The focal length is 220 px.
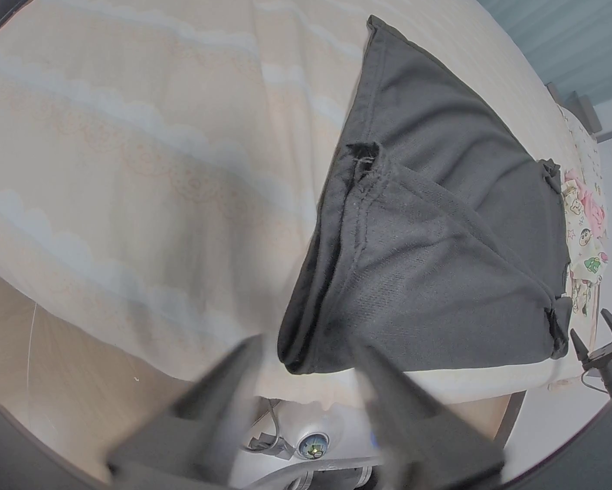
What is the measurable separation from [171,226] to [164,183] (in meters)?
0.022

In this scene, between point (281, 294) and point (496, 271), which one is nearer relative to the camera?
point (281, 294)

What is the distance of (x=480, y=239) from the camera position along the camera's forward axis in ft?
0.600

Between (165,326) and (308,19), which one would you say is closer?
(165,326)

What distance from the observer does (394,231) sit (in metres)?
0.137

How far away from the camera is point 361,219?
0.123m

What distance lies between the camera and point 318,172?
5.00 inches

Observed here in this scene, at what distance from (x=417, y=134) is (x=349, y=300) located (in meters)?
0.136

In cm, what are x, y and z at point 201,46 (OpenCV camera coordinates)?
(-6.8, -12.6, 10.4)

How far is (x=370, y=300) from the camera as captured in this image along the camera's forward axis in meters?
0.134

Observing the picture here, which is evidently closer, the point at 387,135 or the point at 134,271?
the point at 134,271

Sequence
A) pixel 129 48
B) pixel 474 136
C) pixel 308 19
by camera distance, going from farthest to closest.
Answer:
pixel 474 136
pixel 308 19
pixel 129 48

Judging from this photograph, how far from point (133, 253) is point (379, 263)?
133mm

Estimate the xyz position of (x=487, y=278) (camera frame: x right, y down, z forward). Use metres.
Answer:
(0.179, 0.036, 0.186)

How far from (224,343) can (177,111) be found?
0.124 m

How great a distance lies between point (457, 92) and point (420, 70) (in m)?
0.057

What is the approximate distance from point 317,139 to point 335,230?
2.28 inches

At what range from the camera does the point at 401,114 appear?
15.1 centimetres

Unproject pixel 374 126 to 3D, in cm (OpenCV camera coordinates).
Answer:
(4.7, -8.1, 14.0)

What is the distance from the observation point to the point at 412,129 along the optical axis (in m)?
0.152

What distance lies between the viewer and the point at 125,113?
0.088m

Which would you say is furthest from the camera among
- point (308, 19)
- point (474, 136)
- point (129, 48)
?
point (474, 136)

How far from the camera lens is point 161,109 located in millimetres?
95
